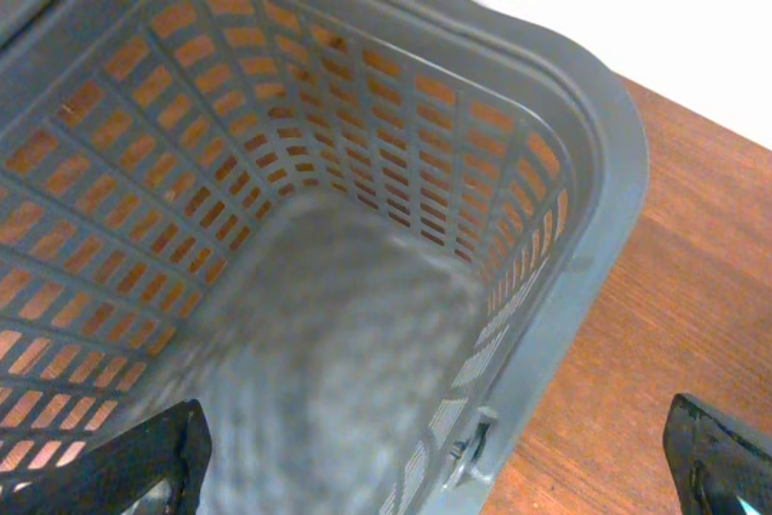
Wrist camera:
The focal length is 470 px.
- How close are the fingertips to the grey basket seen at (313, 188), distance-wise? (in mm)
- ~405mm
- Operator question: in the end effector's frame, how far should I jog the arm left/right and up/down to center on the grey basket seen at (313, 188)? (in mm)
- 128mm to the left / 69mm down
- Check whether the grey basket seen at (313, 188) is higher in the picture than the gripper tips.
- yes
